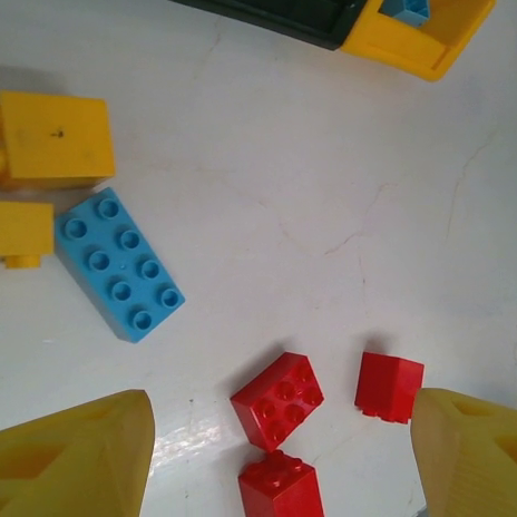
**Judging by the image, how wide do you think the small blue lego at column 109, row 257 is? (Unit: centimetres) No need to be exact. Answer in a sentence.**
The span of the small blue lego at column 109, row 257 from edge to edge is 3 cm.

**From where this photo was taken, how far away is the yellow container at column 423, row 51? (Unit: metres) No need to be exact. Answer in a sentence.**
From where the picture was taken, the yellow container at column 423, row 51 is about 0.32 m away.

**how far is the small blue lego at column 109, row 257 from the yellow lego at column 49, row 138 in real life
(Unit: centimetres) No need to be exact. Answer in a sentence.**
As the crow flies, the yellow lego at column 49, row 138 to the small blue lego at column 109, row 257 is 5 cm.

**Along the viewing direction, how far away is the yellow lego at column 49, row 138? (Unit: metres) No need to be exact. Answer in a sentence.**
The estimated depth of the yellow lego at column 49, row 138 from the camera is 0.16 m.

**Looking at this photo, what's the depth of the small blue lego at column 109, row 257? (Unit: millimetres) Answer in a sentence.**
The small blue lego at column 109, row 257 has a depth from the camera of 184 mm.

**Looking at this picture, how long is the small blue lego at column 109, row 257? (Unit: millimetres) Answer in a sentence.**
In the real world, the longest dimension of the small blue lego at column 109, row 257 is about 61 mm.

